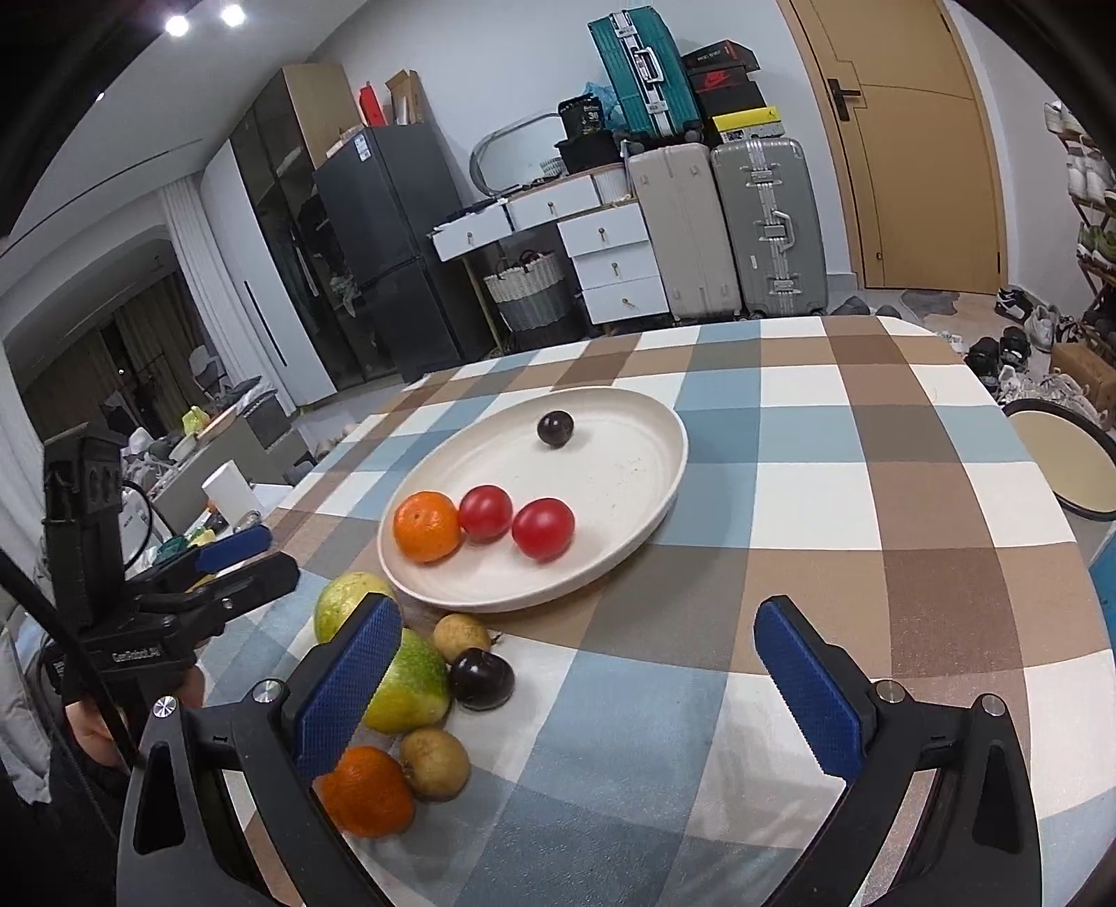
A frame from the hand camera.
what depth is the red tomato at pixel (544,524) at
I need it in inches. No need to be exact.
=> 8 inches.
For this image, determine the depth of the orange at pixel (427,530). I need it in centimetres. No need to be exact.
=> 24 centimetres.
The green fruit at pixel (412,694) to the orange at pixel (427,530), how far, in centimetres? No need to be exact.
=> 11 centimetres.
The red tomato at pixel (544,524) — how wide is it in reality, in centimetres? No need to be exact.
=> 3 centimetres.
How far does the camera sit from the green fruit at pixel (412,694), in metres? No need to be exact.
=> 0.14 metres.
